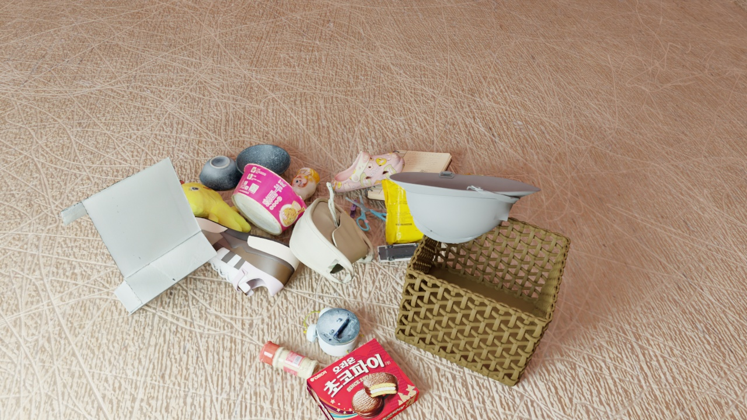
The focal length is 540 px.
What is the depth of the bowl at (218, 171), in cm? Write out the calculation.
Opposite edges: (199, 174), (242, 174)
Actual size across the view ≈ 10.7 cm
Size in pixels = 242 - 199 = 43 px
Depth = focal length · actual size / size in pixels = 540 · 10.7 / 43 = 134.4 cm
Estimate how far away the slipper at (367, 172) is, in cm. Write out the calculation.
Opposite edges: (333, 177), (404, 162)
Actual size across the view ≈ 18.0 cm
Size in pixels = √((404 - 333)² + (177 - 162)²) = 73 px
Depth = focal length · actual size / size in pixels = 540 · 18.0 / 73 = 133.2 cm
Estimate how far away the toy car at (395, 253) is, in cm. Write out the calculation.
Opposite edges: (377, 250), (417, 247)
Actual size across the view ≈ 8.9 cm
Size in pixels = √((417 - 377)² + (250 - 247)²) = 40 px
Depth = focal length · actual size / size in pixels = 540 · 8.9 / 40 = 120.2 cm
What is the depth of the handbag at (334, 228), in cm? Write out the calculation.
Opposite edges: (313, 201), (370, 260)
Actual size across the view ≈ 17.4 cm
Size in pixels = √((370 - 313)² + (260 - 201)²) = 82 px
Depth = focal length · actual size / size in pixels = 540 · 17.4 / 82 = 114.6 cm
